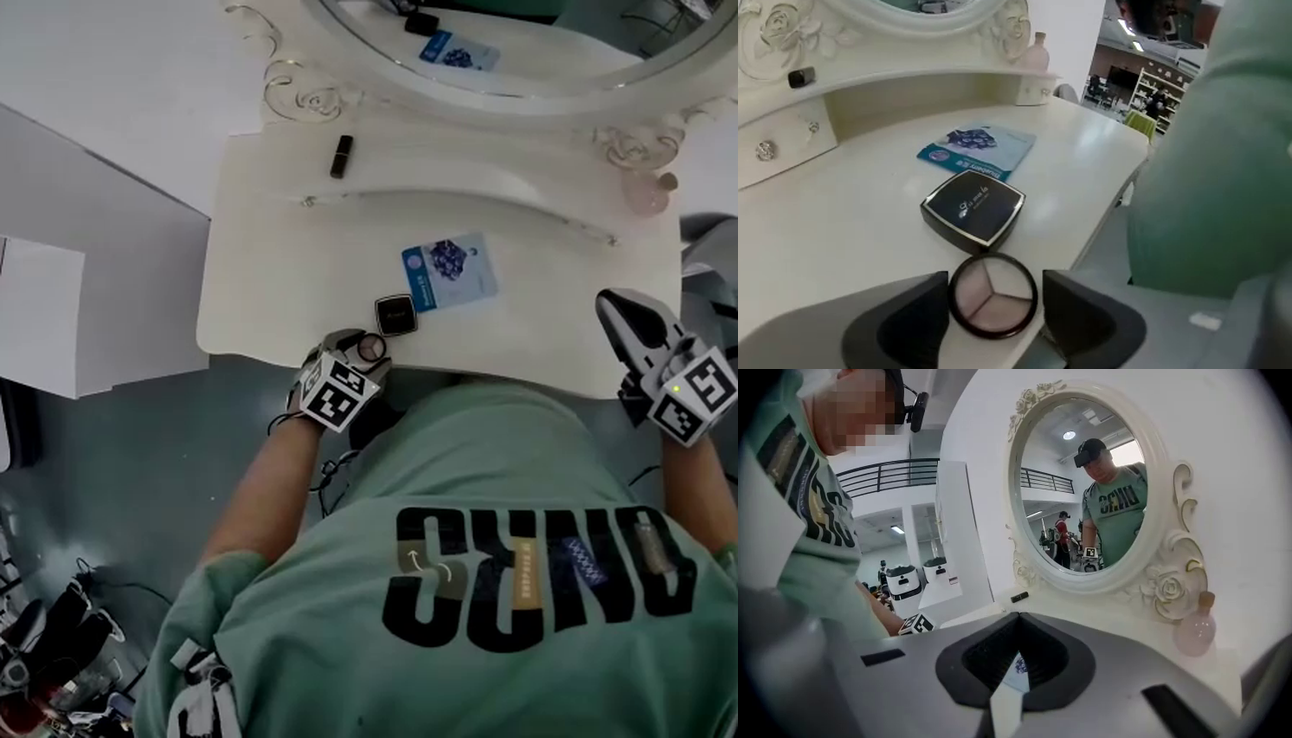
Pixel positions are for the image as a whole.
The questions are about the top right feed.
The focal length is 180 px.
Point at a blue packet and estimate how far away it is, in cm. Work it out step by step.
Location: (978, 150)
Opposite edges: (934, 141), (1024, 157)
Size in pixels = √((1024 − 934)² + (157 − 141)²) = 91 px
Real size ≈ 12.5 cm
Depth = focal length × real size / size in pixels = 180 × 12.5 / 91 = 24.7 cm
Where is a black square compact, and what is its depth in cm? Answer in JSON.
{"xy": [973, 208], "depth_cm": 13.3}
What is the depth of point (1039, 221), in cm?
15.2
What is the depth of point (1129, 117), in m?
2.915
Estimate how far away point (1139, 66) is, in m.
4.222
